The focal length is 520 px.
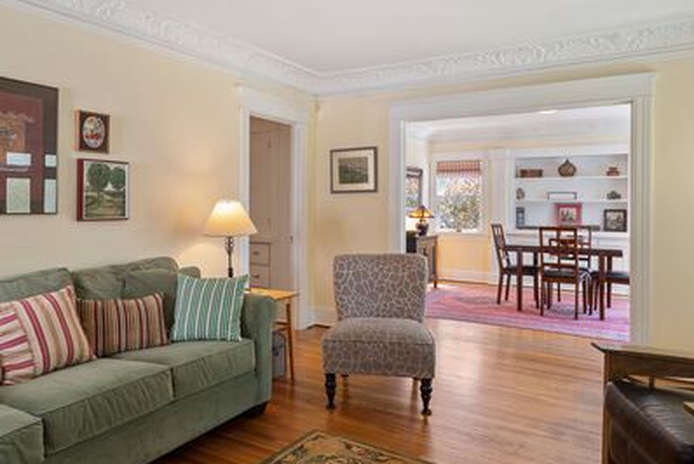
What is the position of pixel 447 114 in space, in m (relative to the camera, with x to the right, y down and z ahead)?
(0.91, -1.09, 4.82)

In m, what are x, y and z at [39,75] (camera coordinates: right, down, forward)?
(-1.80, -0.91, 2.91)

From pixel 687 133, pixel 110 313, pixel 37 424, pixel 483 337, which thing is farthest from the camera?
pixel 483 337

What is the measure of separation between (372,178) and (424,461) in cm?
302

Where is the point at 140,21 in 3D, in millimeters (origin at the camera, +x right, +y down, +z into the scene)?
(-1397, -1418, 3380)

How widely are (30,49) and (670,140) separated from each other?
172 inches

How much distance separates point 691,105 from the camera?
3909 mm

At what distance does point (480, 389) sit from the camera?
12.3 feet

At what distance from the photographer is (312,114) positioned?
540 cm

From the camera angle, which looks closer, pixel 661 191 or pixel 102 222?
pixel 102 222

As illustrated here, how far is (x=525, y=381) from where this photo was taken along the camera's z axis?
12.9 feet

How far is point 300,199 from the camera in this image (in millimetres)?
5272

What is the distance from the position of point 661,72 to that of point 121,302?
4107 millimetres

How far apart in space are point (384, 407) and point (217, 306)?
124 centimetres

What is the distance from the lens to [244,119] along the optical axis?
4.45m

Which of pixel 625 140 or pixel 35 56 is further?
pixel 625 140

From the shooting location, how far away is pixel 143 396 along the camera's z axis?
2384 mm

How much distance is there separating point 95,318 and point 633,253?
3837mm

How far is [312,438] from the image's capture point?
291 cm

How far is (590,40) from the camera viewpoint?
4080 mm

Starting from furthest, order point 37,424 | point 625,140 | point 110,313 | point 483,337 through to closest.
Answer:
point 625,140 → point 483,337 → point 110,313 → point 37,424

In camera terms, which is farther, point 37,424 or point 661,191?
point 661,191

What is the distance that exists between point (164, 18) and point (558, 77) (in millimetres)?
3139
